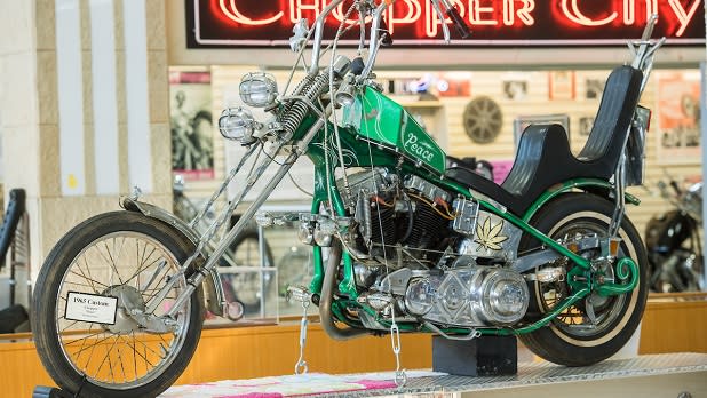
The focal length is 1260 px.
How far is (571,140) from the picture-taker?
34.6 feet

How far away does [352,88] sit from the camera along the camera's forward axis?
4125 millimetres

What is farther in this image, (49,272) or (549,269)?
(549,269)

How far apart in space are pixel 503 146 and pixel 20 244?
4.53 meters

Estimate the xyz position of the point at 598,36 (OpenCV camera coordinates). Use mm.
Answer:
(1593, -1058, 8172)

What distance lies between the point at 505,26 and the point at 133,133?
96.0 inches

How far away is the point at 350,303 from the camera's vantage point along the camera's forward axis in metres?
4.16

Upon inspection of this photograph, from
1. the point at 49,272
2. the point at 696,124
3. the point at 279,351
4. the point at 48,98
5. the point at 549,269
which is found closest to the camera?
the point at 49,272

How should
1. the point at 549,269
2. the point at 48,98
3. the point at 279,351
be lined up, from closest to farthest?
the point at 549,269 → the point at 279,351 → the point at 48,98

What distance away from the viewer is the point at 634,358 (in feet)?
16.2

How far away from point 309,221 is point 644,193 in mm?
7552

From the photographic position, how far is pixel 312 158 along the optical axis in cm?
420

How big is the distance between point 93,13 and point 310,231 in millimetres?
3820

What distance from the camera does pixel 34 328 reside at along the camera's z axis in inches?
146

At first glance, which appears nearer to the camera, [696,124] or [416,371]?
[416,371]

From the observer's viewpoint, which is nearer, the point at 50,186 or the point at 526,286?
the point at 526,286

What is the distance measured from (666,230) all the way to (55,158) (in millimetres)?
5579

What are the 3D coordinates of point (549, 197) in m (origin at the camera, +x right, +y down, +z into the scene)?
(0.72, -0.01, 4.59)

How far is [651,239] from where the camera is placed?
10.8 m

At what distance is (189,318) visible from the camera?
13.1 feet

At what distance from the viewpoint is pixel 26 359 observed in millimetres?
5609

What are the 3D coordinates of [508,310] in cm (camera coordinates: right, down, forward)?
(52, 37, 422)

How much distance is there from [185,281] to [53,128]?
369 cm
